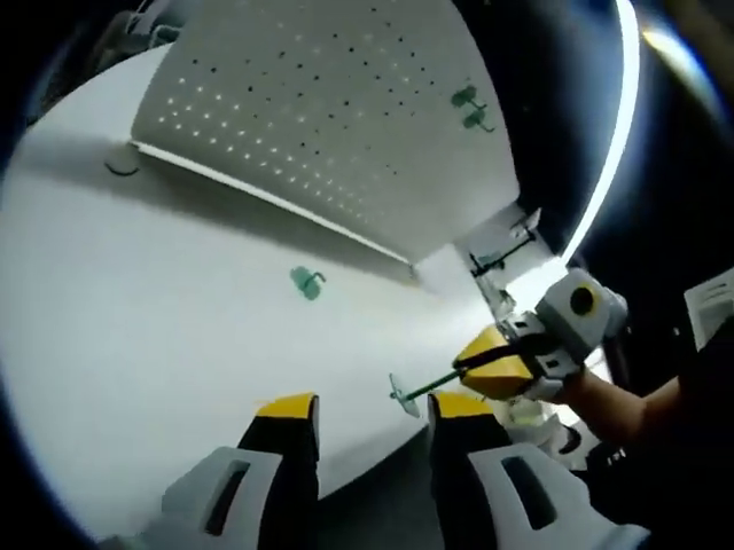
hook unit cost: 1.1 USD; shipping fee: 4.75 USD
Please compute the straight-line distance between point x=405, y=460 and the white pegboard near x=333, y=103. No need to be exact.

46 centimeters

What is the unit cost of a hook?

The unit cost of a hook is 1.1 USD.

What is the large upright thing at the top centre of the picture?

A board full of small holes

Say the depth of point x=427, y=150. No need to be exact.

34 centimeters

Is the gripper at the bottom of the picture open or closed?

Open

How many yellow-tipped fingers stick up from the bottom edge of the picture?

Two

